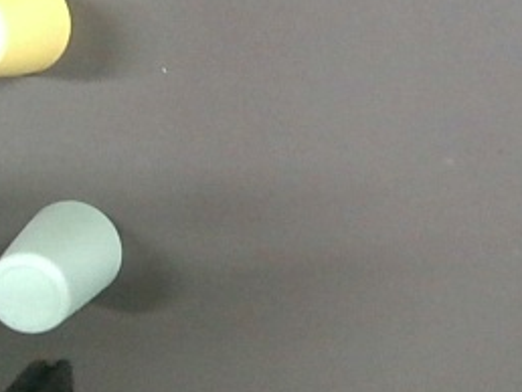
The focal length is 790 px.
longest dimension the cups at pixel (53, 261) 10.5 cm.
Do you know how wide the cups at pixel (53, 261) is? 6.4 cm.
